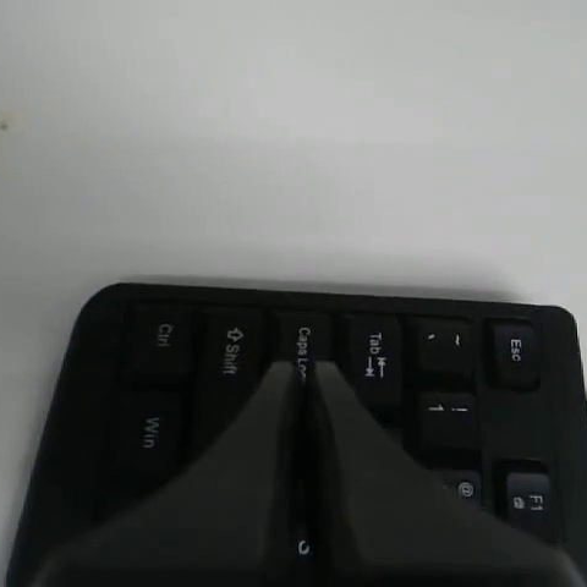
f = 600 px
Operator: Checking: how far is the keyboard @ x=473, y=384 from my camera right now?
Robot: around 0.159 meters
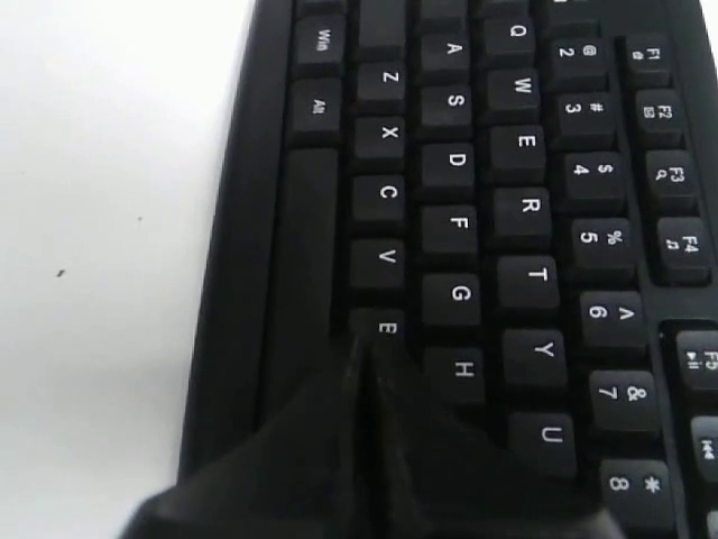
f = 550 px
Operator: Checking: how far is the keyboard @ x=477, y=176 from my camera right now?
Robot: around 0.154 meters
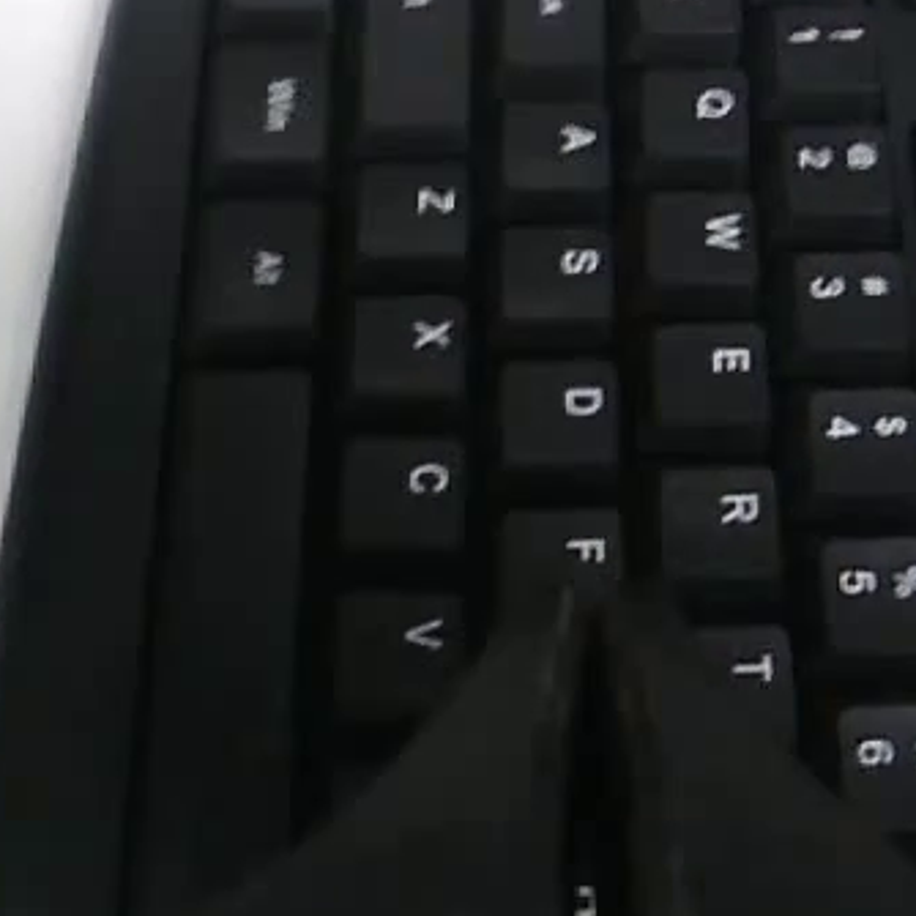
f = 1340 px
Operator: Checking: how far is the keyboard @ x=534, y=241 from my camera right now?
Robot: around 0.176 meters
